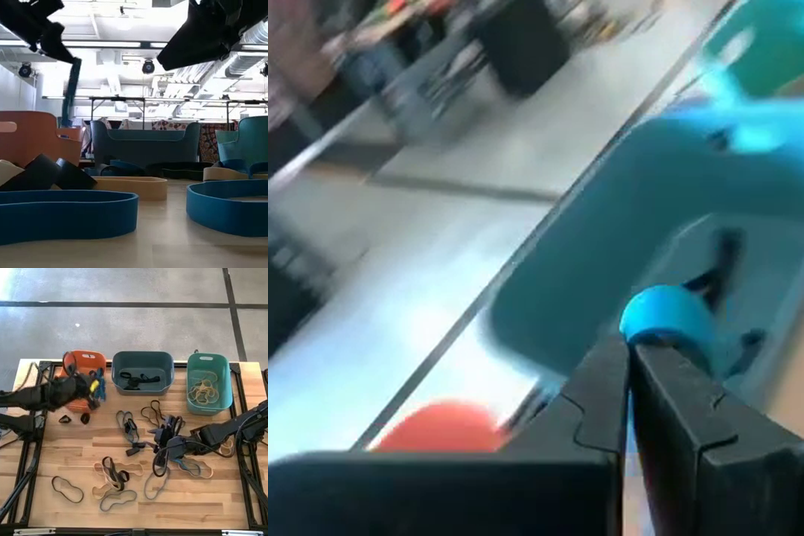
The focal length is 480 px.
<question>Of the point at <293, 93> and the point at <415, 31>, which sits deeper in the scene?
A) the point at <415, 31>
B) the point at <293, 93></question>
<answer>B</answer>
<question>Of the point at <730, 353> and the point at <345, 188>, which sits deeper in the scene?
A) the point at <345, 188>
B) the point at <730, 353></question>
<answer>A</answer>
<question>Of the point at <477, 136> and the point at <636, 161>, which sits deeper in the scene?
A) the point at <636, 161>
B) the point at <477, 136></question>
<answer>B</answer>
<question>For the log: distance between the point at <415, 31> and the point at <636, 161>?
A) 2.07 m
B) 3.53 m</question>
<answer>B</answer>
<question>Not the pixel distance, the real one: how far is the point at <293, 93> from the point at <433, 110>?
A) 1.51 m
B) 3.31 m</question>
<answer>A</answer>
